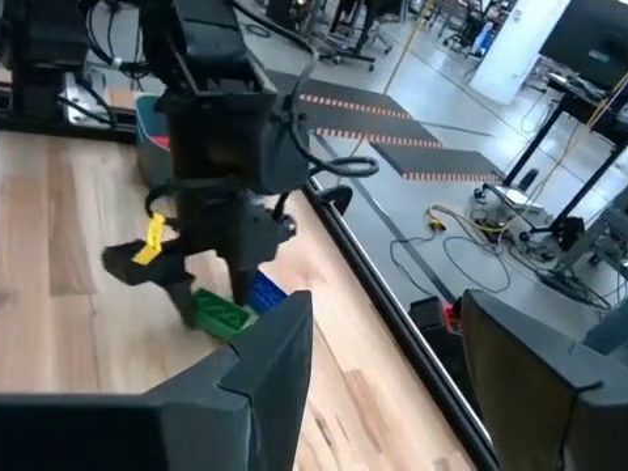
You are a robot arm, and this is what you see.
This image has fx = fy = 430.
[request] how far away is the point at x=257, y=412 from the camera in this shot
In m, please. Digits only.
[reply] 0.063
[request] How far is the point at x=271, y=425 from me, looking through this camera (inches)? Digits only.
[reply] 2.8
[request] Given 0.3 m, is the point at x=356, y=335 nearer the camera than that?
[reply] No
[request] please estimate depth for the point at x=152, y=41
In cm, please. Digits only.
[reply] 34.6
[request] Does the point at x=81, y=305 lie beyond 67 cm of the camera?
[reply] No
